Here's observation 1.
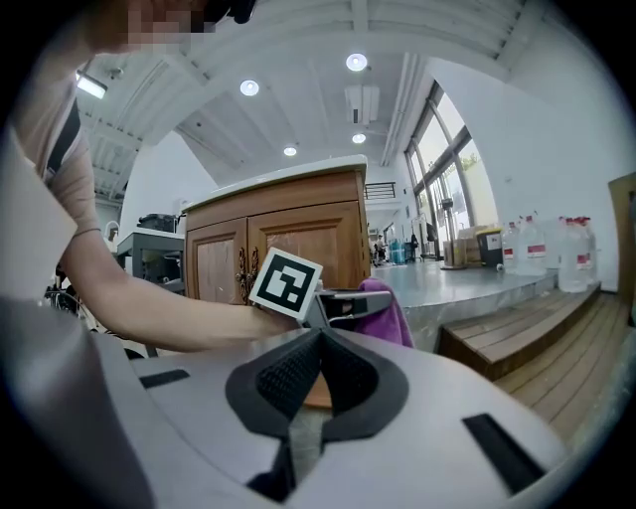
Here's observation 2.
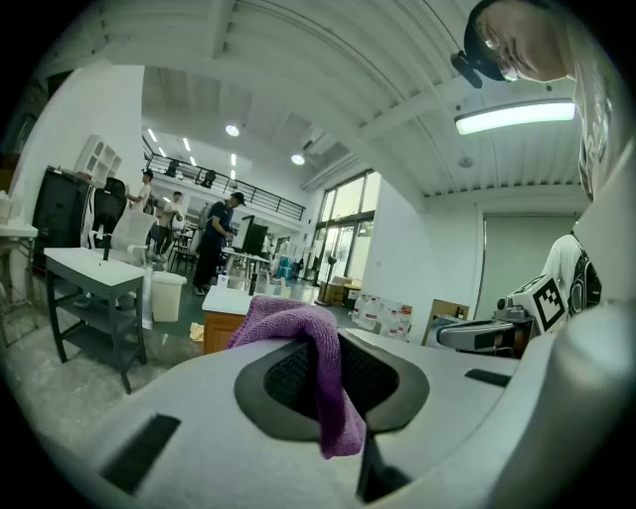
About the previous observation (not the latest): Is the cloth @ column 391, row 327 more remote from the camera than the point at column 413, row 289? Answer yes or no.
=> no
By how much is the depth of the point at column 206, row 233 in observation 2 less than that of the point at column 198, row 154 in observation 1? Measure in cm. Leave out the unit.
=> 277.0
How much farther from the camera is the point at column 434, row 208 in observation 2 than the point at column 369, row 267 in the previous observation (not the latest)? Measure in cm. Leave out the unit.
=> 222.6
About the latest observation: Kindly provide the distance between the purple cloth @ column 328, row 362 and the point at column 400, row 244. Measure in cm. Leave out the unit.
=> 343.4
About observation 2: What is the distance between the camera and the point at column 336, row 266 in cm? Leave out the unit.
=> 508.6
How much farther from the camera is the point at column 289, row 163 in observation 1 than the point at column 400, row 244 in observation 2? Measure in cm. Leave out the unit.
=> 348.6
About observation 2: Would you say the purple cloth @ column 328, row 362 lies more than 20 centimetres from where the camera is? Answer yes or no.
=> no
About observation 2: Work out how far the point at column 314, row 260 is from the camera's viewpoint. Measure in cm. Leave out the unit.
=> 594.8
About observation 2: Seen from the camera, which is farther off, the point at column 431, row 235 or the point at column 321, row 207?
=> point at column 321, row 207
